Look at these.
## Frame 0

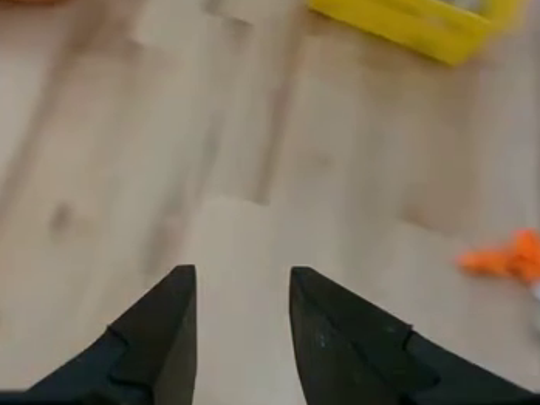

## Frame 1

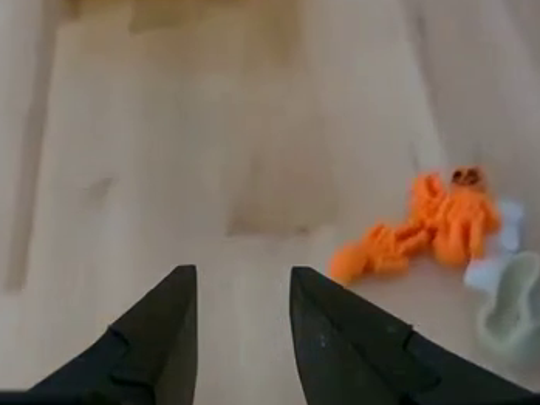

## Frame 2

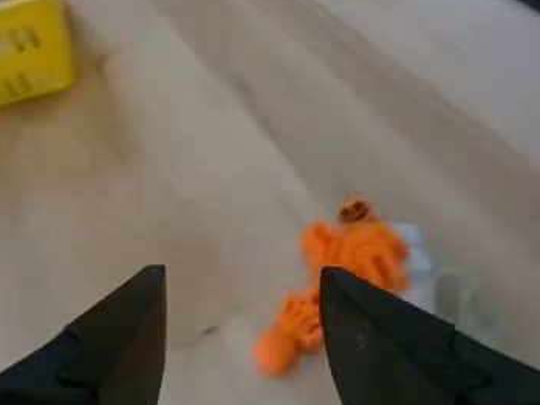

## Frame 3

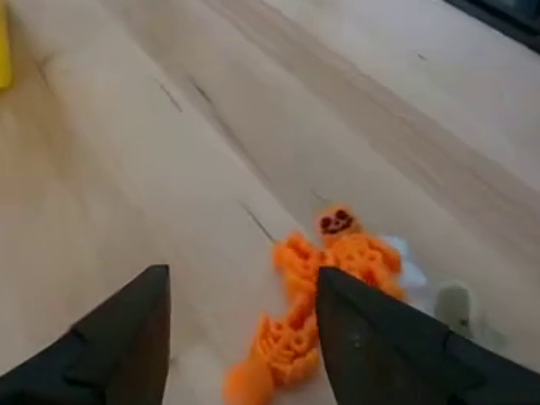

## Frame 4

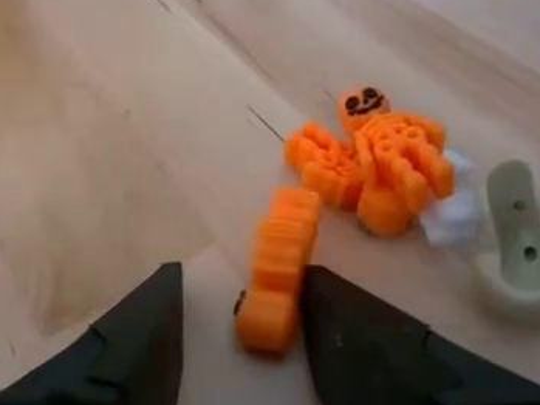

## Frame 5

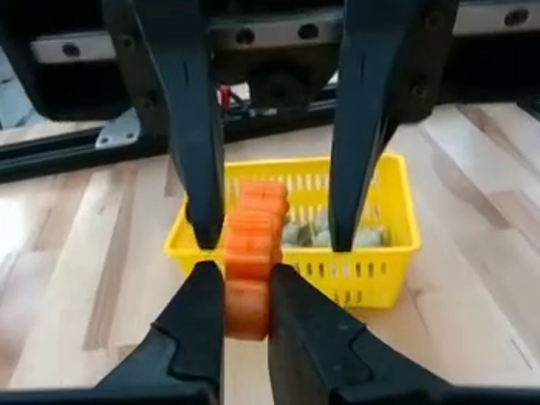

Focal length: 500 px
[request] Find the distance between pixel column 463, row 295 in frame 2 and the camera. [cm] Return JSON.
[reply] {"value_cm": 15.3}
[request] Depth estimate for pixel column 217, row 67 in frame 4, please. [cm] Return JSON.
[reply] {"value_cm": 15.7}
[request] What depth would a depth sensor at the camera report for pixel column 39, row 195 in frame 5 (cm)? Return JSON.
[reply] {"value_cm": 51.3}
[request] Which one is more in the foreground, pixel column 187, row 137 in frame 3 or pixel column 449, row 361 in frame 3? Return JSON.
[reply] {"value": "pixel column 449, row 361 in frame 3"}
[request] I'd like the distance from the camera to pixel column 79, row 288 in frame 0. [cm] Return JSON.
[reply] {"value_cm": 29.1}
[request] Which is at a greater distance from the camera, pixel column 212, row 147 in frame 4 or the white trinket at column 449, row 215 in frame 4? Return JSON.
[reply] {"value": "pixel column 212, row 147 in frame 4"}
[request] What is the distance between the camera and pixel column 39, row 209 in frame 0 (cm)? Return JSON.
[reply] {"value_cm": 30.8}
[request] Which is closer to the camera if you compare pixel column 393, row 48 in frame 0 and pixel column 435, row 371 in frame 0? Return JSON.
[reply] {"value": "pixel column 435, row 371 in frame 0"}
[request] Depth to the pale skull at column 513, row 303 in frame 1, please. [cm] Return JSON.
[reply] {"value_cm": 17.1}
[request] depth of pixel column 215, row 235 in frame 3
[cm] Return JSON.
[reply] {"value_cm": 16.2}
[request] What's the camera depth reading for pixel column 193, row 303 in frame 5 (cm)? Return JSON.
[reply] {"value_cm": 8.4}
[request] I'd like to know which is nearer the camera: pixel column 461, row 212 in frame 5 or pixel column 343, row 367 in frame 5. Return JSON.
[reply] {"value": "pixel column 343, row 367 in frame 5"}
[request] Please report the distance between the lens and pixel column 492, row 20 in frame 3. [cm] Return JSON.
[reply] {"value_cm": 24.5}
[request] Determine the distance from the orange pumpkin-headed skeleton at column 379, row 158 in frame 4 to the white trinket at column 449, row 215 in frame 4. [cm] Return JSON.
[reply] {"value_cm": 1.9}
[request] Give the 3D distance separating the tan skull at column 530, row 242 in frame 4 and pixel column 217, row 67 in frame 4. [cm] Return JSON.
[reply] {"value_cm": 9.7}
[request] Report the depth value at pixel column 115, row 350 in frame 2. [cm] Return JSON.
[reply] {"value_cm": 6.6}
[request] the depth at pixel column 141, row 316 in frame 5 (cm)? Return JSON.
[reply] {"value_cm": 34.4}
